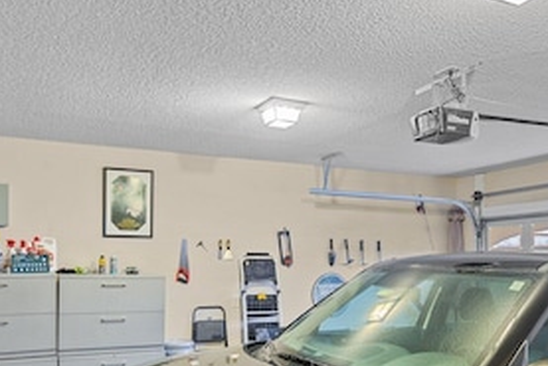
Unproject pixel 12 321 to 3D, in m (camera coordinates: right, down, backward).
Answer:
(-2.07, 1.11, -4.16)

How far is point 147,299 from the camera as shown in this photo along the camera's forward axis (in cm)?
464

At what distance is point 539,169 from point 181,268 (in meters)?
4.02

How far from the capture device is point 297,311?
6016mm

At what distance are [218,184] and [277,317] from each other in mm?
1570

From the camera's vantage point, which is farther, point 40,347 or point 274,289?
point 274,289

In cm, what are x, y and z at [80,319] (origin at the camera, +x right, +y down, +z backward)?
(-162, 115, -439)

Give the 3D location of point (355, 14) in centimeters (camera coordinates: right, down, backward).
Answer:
(37, -76, -267)

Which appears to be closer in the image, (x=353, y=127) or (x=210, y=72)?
(x=210, y=72)

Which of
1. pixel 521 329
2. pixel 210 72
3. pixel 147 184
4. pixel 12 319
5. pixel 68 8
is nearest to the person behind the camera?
pixel 521 329

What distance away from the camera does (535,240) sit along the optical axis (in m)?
6.14

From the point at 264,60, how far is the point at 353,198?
11.7ft

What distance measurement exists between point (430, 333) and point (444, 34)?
165 centimetres

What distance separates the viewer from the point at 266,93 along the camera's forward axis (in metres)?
3.78

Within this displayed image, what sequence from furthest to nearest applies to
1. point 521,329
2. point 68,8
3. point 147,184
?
1. point 147,184
2. point 68,8
3. point 521,329

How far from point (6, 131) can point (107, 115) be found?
3.66 ft

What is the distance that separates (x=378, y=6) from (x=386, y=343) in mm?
1519

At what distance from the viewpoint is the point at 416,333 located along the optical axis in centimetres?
188

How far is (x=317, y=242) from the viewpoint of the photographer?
6267mm

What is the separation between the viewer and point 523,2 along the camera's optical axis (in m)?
2.42

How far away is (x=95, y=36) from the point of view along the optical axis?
2901 mm

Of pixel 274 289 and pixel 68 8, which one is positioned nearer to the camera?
pixel 68 8

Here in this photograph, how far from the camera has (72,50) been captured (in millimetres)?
3073
